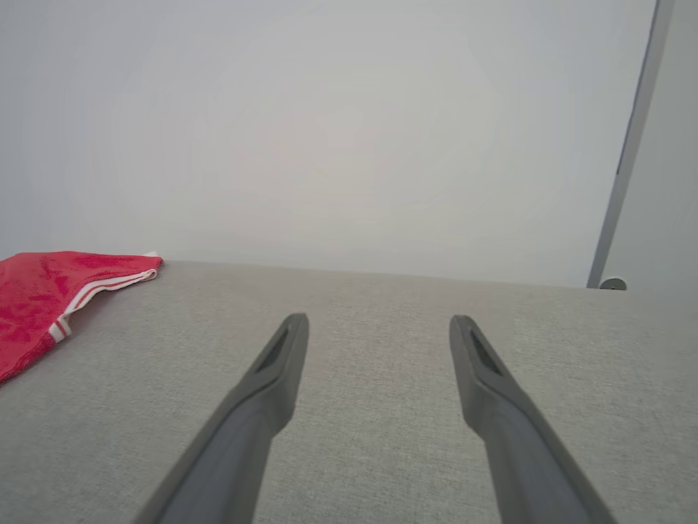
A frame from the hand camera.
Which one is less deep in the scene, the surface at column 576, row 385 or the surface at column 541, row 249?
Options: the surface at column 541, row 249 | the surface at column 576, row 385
the surface at column 576, row 385
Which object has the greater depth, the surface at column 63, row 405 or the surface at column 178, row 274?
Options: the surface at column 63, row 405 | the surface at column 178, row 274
the surface at column 178, row 274
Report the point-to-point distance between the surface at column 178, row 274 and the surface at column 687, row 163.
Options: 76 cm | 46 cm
76 cm
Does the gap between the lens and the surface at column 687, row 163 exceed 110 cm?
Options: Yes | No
No
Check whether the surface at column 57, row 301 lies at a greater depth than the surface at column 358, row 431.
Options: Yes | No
Yes
